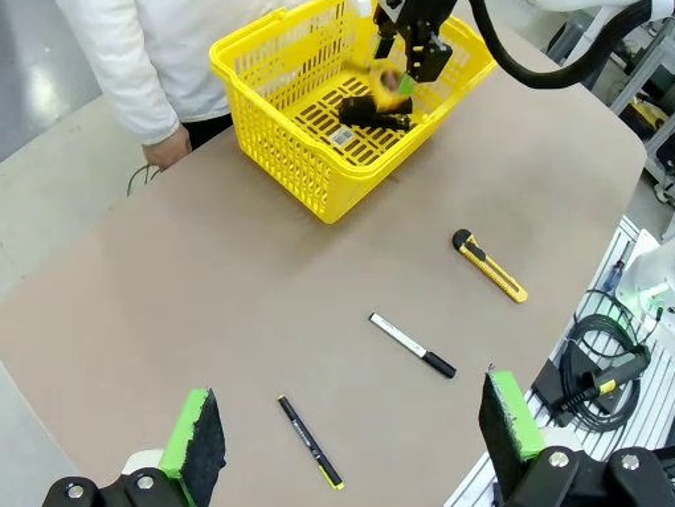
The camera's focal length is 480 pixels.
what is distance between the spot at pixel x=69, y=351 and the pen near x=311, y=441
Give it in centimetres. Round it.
32 cm

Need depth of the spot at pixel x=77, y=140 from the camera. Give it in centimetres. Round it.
161 cm

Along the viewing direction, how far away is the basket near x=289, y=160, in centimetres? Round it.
58 cm

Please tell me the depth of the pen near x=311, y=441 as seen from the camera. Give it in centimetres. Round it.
54 cm

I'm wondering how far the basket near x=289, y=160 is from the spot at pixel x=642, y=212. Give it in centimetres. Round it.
223 cm

